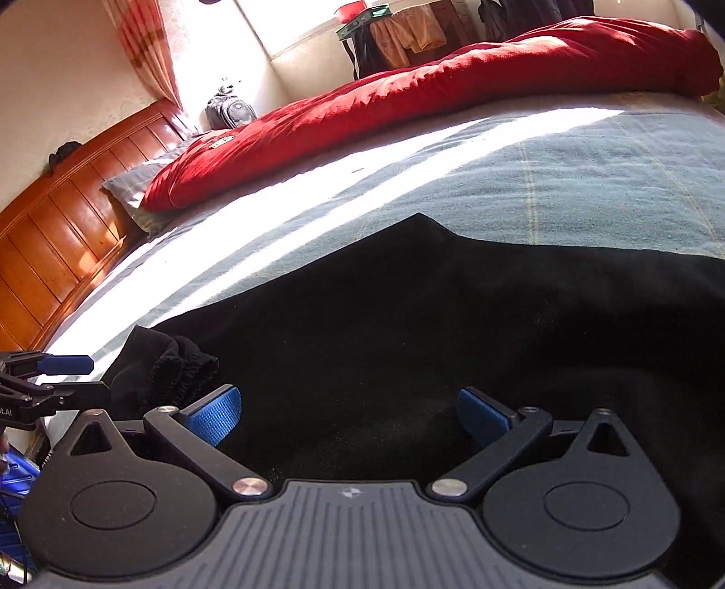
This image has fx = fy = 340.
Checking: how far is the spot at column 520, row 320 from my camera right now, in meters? 0.150
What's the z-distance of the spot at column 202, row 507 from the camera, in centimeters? 4.8
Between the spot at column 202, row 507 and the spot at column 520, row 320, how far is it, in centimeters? 15.1
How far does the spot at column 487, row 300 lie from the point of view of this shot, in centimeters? 16.9
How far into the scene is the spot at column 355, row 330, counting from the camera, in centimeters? 20.6
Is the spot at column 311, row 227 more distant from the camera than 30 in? no
